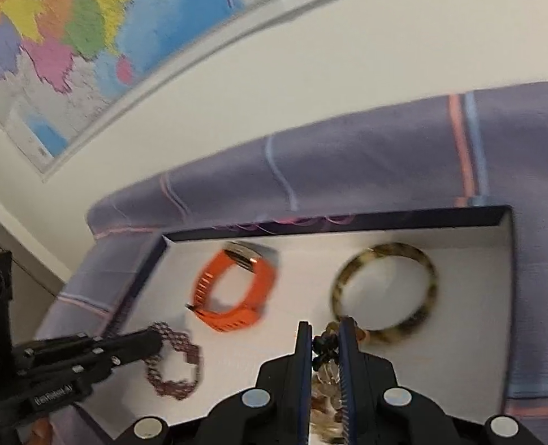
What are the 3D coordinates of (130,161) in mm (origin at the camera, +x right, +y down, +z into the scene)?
(-203, -87, 455)

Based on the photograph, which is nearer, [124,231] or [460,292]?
[460,292]

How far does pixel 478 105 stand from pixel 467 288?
4.88 inches

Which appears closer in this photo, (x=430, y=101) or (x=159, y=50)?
(x=430, y=101)

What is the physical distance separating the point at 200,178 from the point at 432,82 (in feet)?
0.835

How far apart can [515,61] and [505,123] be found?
4.5cm

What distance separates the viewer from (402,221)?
181 mm

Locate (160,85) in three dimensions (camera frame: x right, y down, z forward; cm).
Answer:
(-12.0, -14.1, 32.6)

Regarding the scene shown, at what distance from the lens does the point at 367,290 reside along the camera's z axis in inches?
7.44

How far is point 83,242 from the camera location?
2.885 feet

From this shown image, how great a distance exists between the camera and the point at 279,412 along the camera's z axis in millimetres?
72

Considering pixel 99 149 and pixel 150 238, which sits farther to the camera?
pixel 99 149

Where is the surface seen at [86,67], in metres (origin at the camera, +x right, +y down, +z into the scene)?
(-0.230, -0.186, 0.343)

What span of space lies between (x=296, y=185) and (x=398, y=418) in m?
0.259

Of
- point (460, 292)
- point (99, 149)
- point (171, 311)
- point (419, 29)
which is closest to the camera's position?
point (460, 292)

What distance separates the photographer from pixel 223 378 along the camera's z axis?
20.5 cm

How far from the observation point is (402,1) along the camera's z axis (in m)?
0.180

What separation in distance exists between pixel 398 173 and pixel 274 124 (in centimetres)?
12.1

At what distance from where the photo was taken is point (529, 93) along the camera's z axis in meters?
0.169

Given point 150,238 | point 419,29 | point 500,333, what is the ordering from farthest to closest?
point 150,238
point 419,29
point 500,333

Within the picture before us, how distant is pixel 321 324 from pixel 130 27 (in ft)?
1.026

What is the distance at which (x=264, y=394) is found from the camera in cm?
7.4

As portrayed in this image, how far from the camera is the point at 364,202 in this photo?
0.925ft
